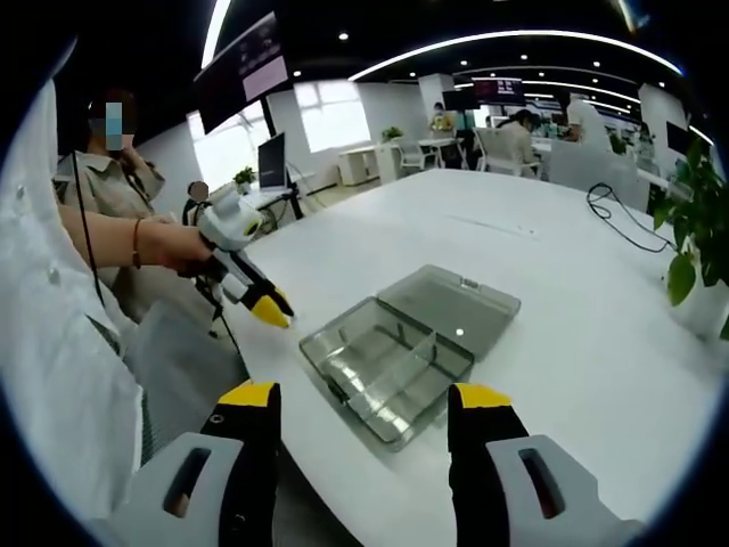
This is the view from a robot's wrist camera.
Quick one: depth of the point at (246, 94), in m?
around 0.666 m
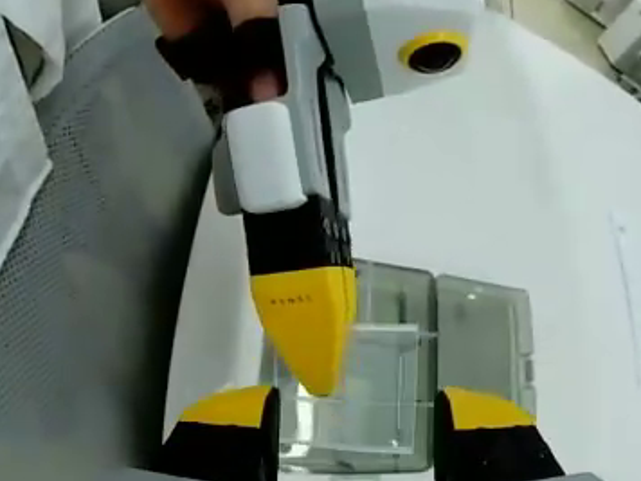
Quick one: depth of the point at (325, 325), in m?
around 0.118 m
